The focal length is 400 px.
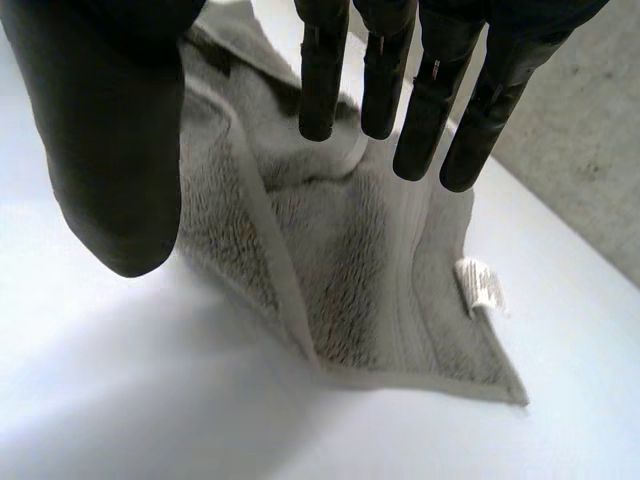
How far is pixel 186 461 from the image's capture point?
9.59 inches

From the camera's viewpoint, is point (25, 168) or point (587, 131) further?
point (587, 131)

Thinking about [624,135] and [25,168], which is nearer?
[25,168]

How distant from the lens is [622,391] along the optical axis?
377 millimetres

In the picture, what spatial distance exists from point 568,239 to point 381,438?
1.340 feet

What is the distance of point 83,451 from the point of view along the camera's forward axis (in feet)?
0.749

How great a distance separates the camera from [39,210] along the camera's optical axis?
0.980 ft

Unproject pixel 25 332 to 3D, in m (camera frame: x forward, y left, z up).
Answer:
(0.251, 0.187, -0.062)

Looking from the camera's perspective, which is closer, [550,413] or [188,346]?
[188,346]

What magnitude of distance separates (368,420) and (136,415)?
161 millimetres

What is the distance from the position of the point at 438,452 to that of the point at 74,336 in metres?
0.273

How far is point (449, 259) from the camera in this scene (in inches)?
15.86

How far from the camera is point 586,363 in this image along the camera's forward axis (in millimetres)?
386

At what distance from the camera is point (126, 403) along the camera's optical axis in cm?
24.9

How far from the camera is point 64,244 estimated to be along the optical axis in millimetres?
291

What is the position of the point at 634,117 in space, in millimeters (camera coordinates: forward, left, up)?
(491, -400, 150)

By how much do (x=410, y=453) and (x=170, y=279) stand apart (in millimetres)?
223

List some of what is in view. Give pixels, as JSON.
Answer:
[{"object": "towel", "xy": [340, 260]}]
